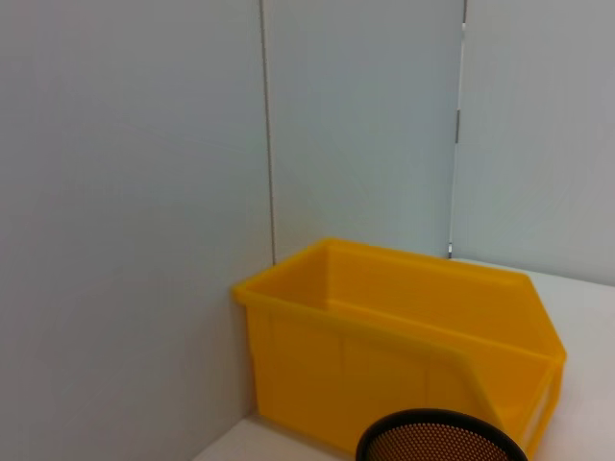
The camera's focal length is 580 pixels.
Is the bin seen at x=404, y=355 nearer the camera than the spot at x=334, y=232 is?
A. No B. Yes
B
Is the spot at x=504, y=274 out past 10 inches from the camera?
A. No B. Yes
B
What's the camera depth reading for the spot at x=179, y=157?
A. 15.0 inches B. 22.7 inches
A
